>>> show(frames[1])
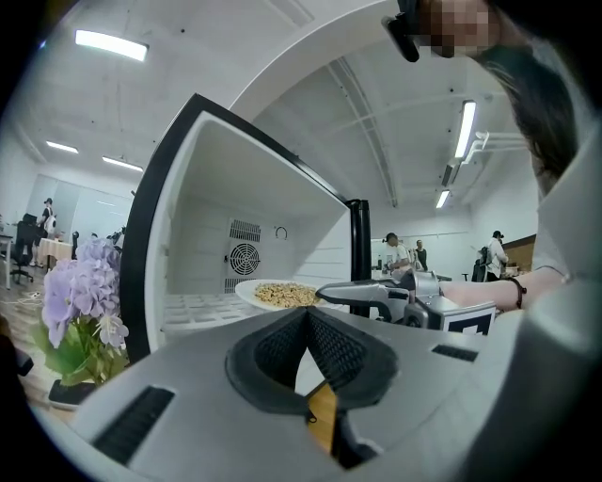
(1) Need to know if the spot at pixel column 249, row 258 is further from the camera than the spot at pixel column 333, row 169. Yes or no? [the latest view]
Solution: no
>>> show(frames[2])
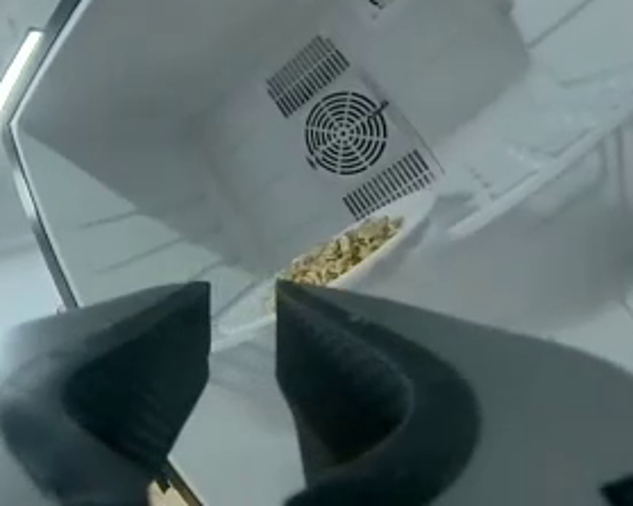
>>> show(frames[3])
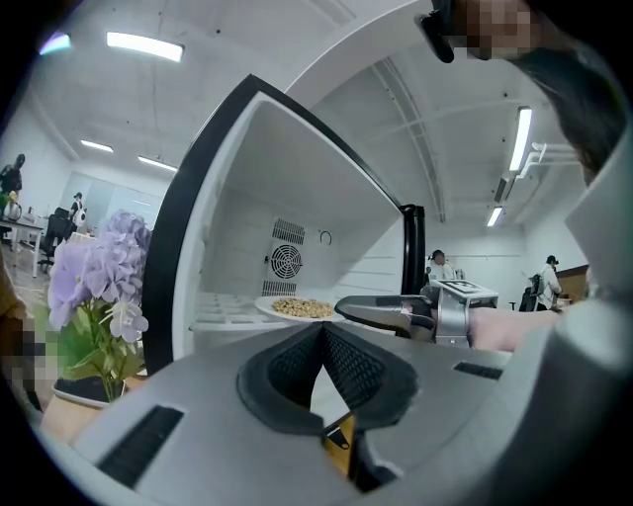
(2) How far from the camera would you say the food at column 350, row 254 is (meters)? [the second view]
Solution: 0.18
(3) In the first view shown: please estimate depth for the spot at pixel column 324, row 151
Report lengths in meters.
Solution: 2.70
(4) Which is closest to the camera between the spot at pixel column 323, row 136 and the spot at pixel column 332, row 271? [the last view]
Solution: spot at pixel column 323, row 136
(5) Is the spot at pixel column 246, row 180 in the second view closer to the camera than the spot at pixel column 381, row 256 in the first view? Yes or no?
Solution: yes
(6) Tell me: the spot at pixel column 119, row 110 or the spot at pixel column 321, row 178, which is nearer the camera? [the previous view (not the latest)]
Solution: spot at pixel column 119, row 110
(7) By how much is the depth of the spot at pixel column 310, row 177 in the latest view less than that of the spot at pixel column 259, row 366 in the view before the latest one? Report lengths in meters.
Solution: 0.11
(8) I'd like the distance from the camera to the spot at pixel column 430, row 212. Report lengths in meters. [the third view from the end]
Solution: 4.11
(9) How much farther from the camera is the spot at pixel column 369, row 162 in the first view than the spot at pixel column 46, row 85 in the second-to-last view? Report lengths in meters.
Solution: 2.72
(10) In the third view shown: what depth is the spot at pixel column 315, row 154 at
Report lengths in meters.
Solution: 0.19
